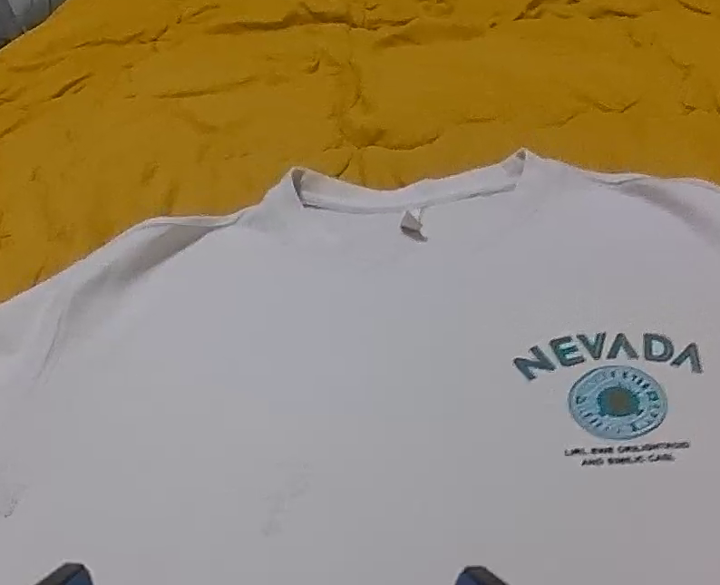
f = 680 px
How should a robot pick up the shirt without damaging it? Pinch the fabric gently and lift slowly
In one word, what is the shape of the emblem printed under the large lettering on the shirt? Round
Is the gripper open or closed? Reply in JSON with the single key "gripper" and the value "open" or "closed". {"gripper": "open"}
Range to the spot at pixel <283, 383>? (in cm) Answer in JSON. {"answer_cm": 34.8}
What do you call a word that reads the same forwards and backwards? A palindrome
